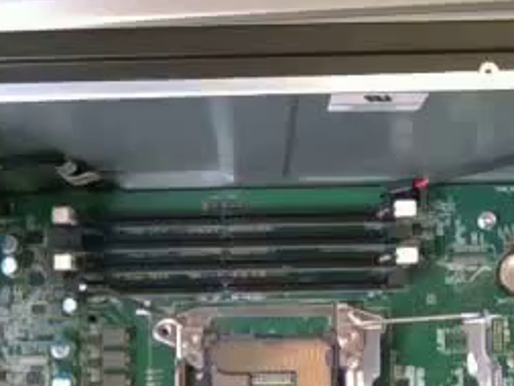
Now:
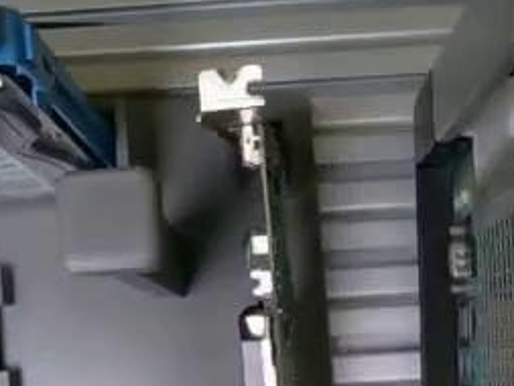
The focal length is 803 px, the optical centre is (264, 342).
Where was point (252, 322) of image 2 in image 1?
out of view
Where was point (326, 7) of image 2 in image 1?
out of view
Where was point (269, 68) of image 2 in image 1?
out of view
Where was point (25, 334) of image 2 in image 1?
out of view
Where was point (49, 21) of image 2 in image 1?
out of view
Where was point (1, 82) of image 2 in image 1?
out of view
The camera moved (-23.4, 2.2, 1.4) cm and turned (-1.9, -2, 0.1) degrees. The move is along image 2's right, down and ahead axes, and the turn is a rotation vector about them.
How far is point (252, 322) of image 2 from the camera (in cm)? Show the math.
In image 1: out of view, so can't triangulate
Depth by eye ≈ 29.0 cm
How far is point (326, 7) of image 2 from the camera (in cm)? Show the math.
In image 1: out of view, so can't triangulate
Depth by eye ≈ 37.2 cm
